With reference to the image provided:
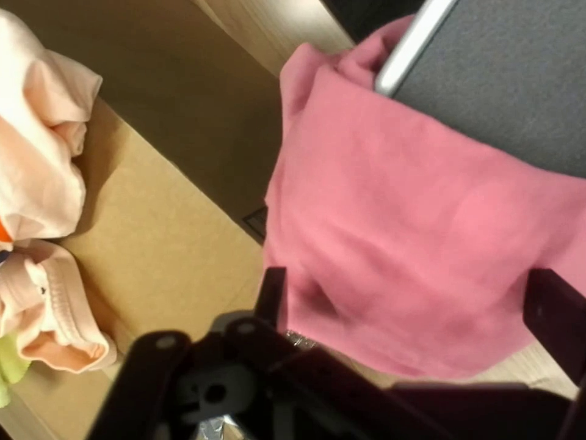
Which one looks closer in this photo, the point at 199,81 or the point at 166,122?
the point at 166,122

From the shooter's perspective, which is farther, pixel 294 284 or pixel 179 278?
pixel 179 278

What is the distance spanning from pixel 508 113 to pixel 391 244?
0.174 feet

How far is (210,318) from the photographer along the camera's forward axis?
323 millimetres

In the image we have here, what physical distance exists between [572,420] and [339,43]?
1.547 feet

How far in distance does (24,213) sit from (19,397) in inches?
10.63

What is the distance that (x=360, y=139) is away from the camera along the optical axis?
13.8 cm

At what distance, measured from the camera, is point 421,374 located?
0.164m

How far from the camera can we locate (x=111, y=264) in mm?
351

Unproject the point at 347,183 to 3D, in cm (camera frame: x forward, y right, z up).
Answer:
(14.4, 1.8, 1.2)

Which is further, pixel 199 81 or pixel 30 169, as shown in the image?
pixel 199 81

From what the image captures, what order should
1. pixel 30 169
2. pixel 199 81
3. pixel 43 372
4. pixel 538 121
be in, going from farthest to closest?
1. pixel 43 372
2. pixel 199 81
3. pixel 30 169
4. pixel 538 121

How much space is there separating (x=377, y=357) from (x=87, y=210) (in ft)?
0.867

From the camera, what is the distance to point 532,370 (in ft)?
1.641

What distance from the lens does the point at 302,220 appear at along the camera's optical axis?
158mm

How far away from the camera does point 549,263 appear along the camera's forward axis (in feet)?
0.482

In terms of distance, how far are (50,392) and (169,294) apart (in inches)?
8.75

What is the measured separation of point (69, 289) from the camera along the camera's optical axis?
35.1cm

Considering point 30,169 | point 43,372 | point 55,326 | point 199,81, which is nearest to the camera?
point 30,169

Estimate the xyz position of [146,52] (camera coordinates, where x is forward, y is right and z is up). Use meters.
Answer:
(0.387, -0.122, 0.141)

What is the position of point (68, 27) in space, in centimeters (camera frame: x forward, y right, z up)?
(34.5, -16.5, 14.2)

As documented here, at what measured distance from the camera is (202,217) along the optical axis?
29.9 cm

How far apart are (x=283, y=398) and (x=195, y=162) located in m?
0.239
